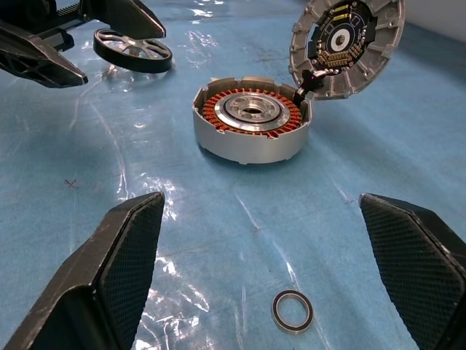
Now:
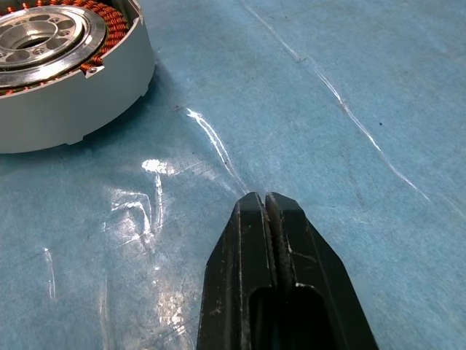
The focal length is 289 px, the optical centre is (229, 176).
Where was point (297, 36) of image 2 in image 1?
[346, 180]
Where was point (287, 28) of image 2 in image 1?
[338, 170]
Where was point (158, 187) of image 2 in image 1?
[243, 295]
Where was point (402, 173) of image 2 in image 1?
hidden
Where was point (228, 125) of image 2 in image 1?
[295, 250]
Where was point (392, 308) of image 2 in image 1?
out of view
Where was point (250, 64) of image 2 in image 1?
[310, 199]
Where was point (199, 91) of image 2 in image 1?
[272, 217]
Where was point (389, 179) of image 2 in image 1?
hidden
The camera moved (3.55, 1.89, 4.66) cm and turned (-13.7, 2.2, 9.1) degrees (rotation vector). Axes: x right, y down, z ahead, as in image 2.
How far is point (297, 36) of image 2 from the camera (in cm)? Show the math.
In image 1: (346, 180)
Lens distortion: small
With the camera's turn undone = (346, 180) rotated by (13.7, -2.2, -9.1) degrees = (331, 92)
Parallax in y = 92 - 36 = 56 px
Pixels from centre = 92 - 176 = -84 px
Depth = (focal length · move down - pixels from centre · move ahead) / parallax = (289 · 1.89 - (-84) · 4.66) / 56 = (546.21 - (-391.44)) / 56 = 937.65 / 56 = 16.7 cm
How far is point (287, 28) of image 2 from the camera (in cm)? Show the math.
In image 1: (338, 170)
Lens distortion: small
With the camera's turn undone = (338, 170) rotated by (13.7, -2.2, -9.1) degrees = (322, 83)
Parallax in y = 83 - 28 = 55 px
Pixels from centre = 83 - 176 = -93 px
Depth = (focal length · move down - pixels from centre · move ahead) / parallax = (289 · 1.89 - (-93) · 4.66) / 55 = (546.21 - (-433.38)) / 55 = 979.59 / 55 = 17.8 cm
